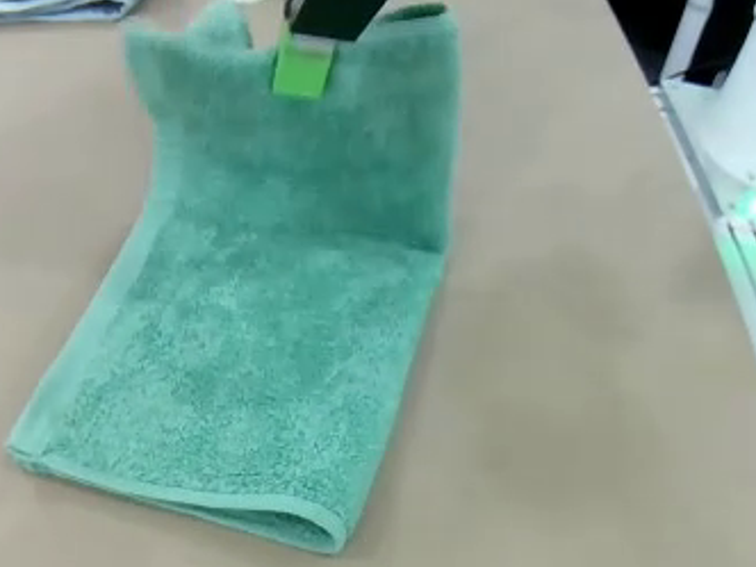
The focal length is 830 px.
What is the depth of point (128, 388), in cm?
39.4
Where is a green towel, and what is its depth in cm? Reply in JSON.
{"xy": [249, 329], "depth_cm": 42.0}
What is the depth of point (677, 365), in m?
0.433
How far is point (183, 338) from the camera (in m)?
0.414
